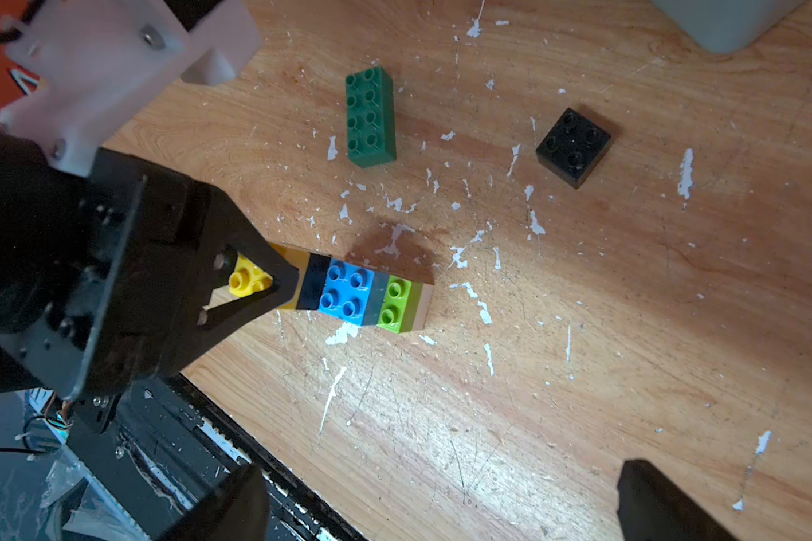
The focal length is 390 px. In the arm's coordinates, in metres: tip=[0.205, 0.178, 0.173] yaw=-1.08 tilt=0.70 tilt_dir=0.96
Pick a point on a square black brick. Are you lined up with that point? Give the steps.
Square black brick: pixel (572, 147)
Where the gripper would land if lowered vertically: (533, 387)
Error right in the image ≈ 0.029 m
Error up in the image ≈ 0.135 m
Image right, in the arm's axes = (cos(yaw), sin(yaw)) = (cos(-1.08), sin(-1.08)) = (0.471, -0.882)
Image up, in the arm's axes = (-sin(yaw), cos(yaw)) = (0.882, 0.471)
Move = error right · image right + error up · image up = 0.029 · (0.471, -0.882) + 0.135 · (0.882, 0.471) = (0.133, 0.038) m
Target = tip + move = (0.205, 0.178) + (0.133, 0.038) = (0.338, 0.216) m
Length of the move = √(0.133² + 0.038²) = 0.138 m
Lined up (within 0.02 m)? 0.138 ≥ 0.02, so no
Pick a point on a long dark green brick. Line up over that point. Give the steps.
Long dark green brick: pixel (371, 116)
Where the gripper would land if lowered vertically: (533, 387)
Error right in the image ≈ -0.111 m
Error up in the image ≈ 0.177 m
Image right, in the arm's axes = (cos(yaw), sin(yaw)) = (cos(-1.08), sin(-1.08)) = (0.471, -0.882)
Image up, in the arm's axes = (-sin(yaw), cos(yaw)) = (0.882, 0.471)
Move = error right · image right + error up · image up = -0.111 · (0.471, -0.882) + 0.177 · (0.882, 0.471) = (0.104, 0.181) m
Target = tip + move = (0.205, 0.178) + (0.104, 0.181) = (0.309, 0.359) m
Length of the move = √(0.104² + 0.181²) = 0.209 m
Already lined up (within 0.02 m)? 0.209 ≥ 0.02, so no
